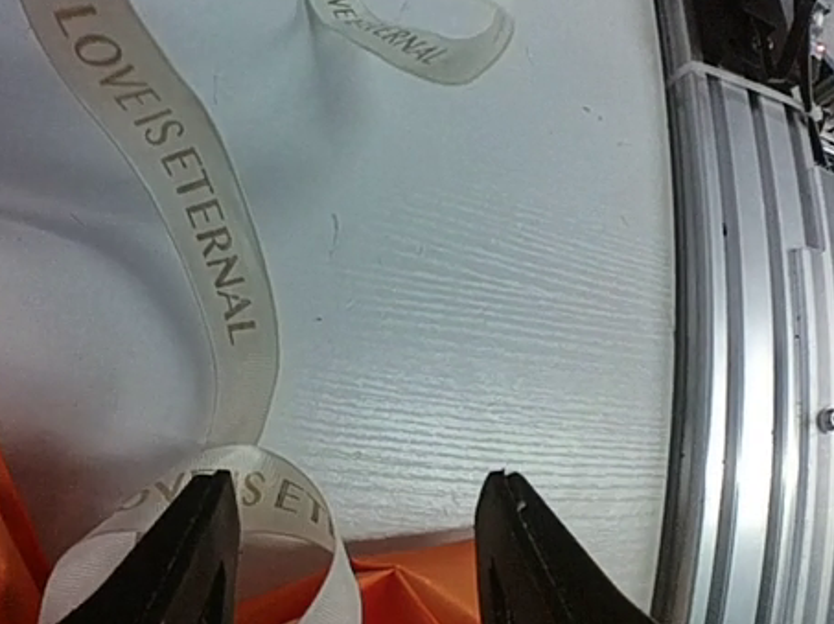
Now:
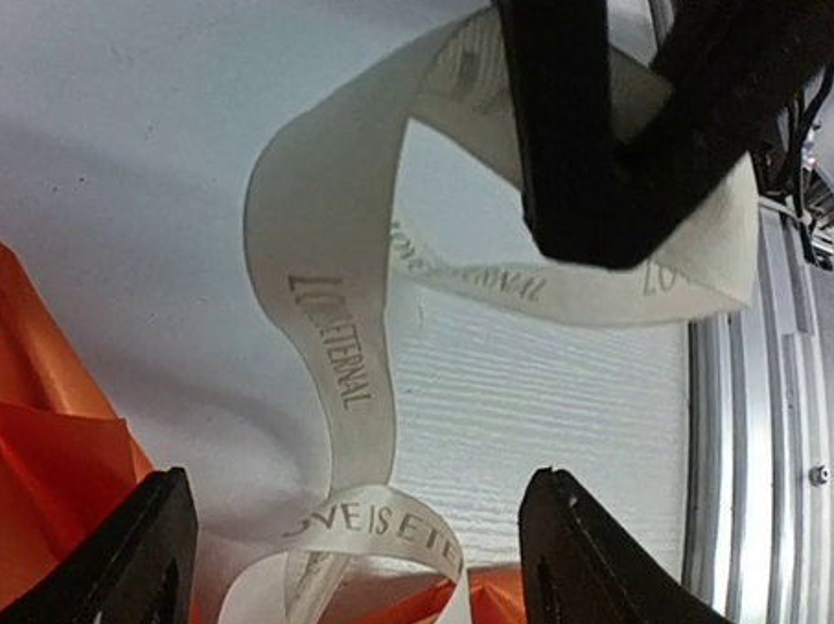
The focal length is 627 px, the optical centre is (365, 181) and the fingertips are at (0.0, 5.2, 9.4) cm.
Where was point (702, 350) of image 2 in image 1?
[692, 270]
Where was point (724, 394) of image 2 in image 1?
[717, 320]
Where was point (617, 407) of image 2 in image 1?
[586, 336]
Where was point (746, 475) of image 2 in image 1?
[742, 418]
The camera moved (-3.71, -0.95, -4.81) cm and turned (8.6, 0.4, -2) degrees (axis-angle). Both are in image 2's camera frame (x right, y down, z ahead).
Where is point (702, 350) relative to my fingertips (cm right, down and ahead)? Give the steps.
Same point in image 1: (692, 270)
Lens distortion: too large to triangulate
Estimated depth ≈ 28.8 cm
Right of the camera ≈ 17.7 cm
Down from the camera ≈ 8.8 cm
From the fingertips = (right, down, depth) − fingertips = (17.7, 8.8, 28.8) − (0.0, 5.2, 9.4) = (17.7, 3.6, 19.4) cm
Would the fingertips close on that exact spot? no
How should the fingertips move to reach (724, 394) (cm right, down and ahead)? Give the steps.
Same point in image 1: (717, 320)
Lens distortion: too large to triangulate
Estimated depth ≈ 26.9 cm
Right of the camera ≈ 18.2 cm
Down from the camera ≈ 10.8 cm
From the fingertips = (right, down, depth) − fingertips = (18.2, 10.8, 26.9) − (0.0, 5.2, 9.4) = (18.2, 5.6, 17.5) cm
Would the fingertips close on that exact spot? no
